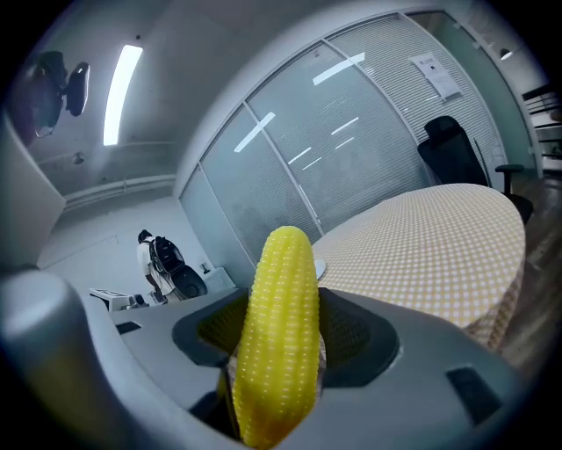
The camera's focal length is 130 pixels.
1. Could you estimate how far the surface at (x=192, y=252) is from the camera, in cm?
about 219.9 cm
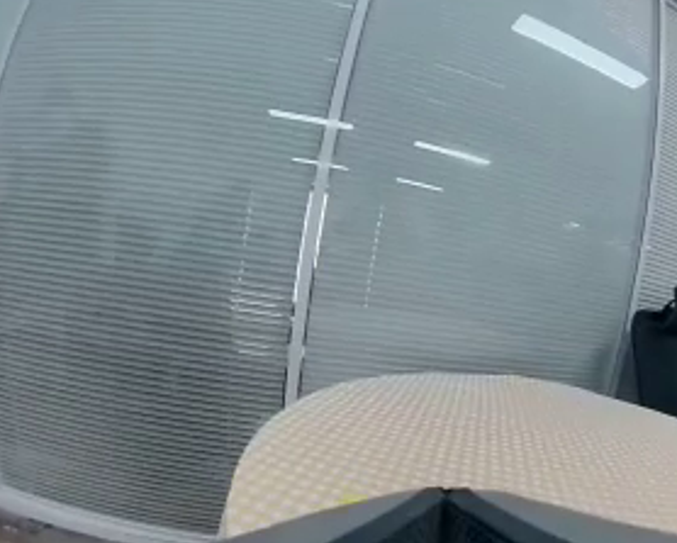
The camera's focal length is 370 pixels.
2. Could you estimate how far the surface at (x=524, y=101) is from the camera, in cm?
about 96.8 cm
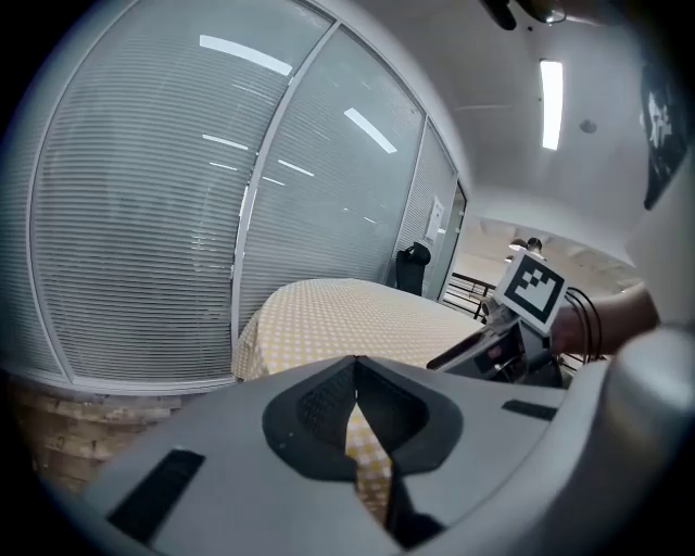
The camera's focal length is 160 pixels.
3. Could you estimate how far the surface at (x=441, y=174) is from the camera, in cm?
about 150.8 cm
